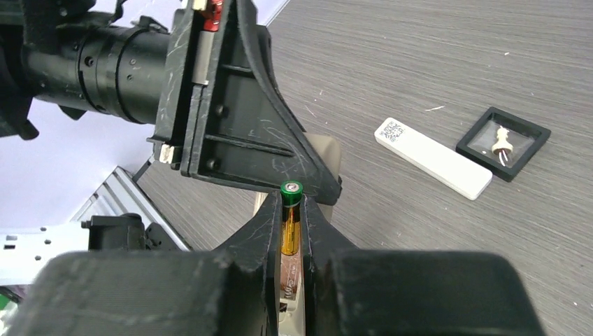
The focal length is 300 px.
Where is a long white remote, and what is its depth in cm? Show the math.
Pixel: (454, 169)
Edge pixels: (379, 127), (484, 187)
Span in pixels = sqrt((484 - 379)^2 + (187 - 127)^2) = 121 px
Real span ≈ 14.9 cm
Depth = focal length * real span / span in pixels = 300 * 14.9 / 121 = 36.9 cm
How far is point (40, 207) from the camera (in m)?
0.591
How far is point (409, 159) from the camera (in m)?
0.394
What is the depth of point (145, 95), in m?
0.172
